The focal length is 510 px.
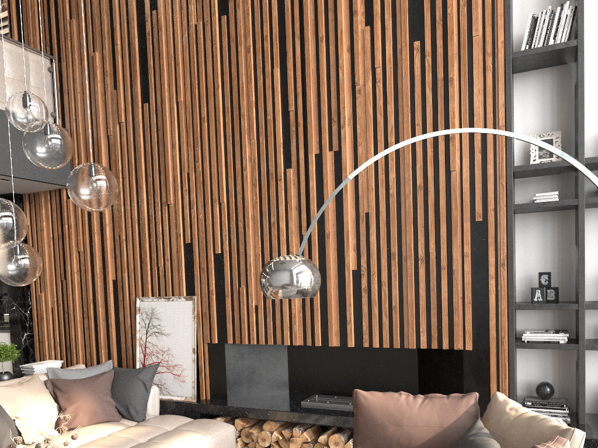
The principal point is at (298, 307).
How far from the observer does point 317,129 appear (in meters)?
4.24

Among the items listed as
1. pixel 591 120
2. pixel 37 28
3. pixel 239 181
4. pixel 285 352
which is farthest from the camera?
pixel 37 28

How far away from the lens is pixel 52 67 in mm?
5321

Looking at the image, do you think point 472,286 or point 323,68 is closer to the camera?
point 472,286

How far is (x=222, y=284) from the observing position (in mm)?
4743

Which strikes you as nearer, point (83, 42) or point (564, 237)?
point (564, 237)

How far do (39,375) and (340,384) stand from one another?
9.01 ft

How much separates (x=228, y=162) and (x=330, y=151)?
38.6 inches

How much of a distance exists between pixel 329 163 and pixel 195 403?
246cm

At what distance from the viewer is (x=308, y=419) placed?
168 inches

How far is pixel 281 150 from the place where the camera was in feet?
14.3

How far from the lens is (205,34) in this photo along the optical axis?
15.1 feet

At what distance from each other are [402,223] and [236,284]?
1.59m

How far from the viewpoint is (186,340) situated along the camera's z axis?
487 cm

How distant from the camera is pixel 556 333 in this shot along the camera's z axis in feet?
12.4

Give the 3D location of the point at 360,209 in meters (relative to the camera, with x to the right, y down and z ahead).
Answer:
(0.50, -0.79, 4.12)

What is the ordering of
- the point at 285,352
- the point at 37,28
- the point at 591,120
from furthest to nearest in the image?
the point at 37,28 → the point at 285,352 → the point at 591,120

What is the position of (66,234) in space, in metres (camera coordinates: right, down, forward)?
(-2.50, -0.79, 5.51)

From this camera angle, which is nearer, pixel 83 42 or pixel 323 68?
pixel 323 68

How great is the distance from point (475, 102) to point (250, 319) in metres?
2.51

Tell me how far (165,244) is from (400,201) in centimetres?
231

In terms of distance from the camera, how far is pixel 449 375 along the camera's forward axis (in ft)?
13.3

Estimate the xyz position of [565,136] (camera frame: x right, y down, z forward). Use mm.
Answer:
(2037, -1307, 3905)
